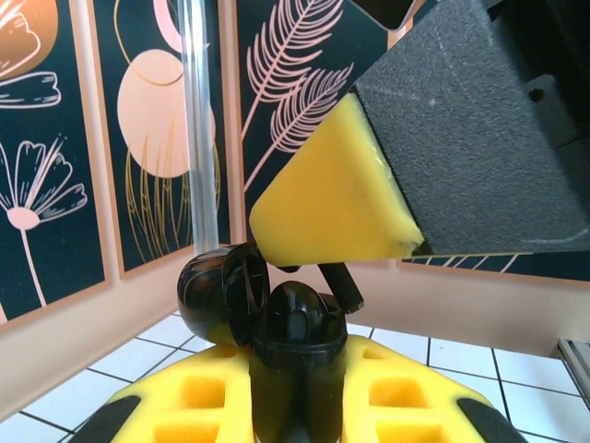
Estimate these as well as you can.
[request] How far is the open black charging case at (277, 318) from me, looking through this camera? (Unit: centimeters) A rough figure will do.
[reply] 8 centimeters.
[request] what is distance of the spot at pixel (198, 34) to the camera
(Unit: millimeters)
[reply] 767 millimeters.
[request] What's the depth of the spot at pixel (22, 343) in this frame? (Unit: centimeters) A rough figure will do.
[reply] 51 centimeters.
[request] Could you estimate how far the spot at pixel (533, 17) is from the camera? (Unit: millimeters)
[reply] 81 millimeters.
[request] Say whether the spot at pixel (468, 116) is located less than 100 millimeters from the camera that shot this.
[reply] Yes.
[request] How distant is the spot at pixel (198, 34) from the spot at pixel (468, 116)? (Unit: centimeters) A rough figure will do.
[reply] 83 centimeters.
